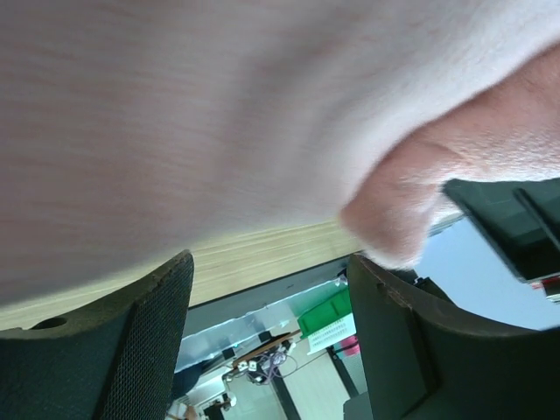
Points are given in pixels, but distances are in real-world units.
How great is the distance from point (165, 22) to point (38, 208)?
0.071 meters

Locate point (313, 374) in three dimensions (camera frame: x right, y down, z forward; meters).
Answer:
(0.326, 1.619, 3.395)

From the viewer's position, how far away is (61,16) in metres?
0.061

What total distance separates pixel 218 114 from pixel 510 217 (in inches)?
5.73

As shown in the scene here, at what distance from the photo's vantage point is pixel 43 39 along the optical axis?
63 millimetres

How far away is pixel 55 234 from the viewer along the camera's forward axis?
4.70 inches

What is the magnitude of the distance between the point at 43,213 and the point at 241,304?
346 mm

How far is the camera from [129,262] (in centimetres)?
16.9

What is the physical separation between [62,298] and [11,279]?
0.041m

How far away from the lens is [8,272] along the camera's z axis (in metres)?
0.126

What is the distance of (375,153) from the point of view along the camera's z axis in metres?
0.148

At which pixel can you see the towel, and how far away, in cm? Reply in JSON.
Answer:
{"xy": [262, 114], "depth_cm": 11.5}

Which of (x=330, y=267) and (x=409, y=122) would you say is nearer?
(x=409, y=122)

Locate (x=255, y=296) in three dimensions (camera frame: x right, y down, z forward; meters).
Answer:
(-0.031, 0.105, 0.428)

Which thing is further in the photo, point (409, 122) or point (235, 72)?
point (409, 122)

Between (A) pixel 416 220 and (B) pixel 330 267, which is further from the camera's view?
(B) pixel 330 267

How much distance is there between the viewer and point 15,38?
0.061 metres

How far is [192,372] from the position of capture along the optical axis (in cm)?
79.4
